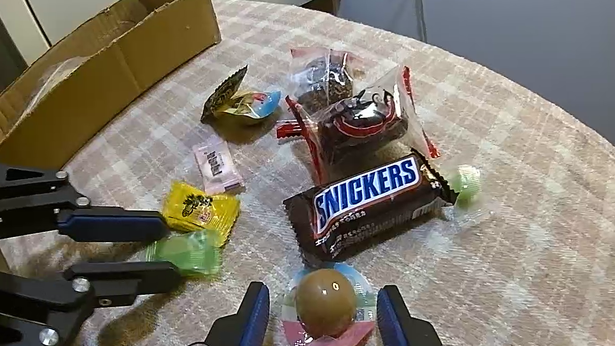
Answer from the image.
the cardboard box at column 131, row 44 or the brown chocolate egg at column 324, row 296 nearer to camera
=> I'd say the brown chocolate egg.
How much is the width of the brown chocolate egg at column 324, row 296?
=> Looks like 25 mm.
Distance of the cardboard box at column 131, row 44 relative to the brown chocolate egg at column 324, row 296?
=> About 240 mm, straight-line.
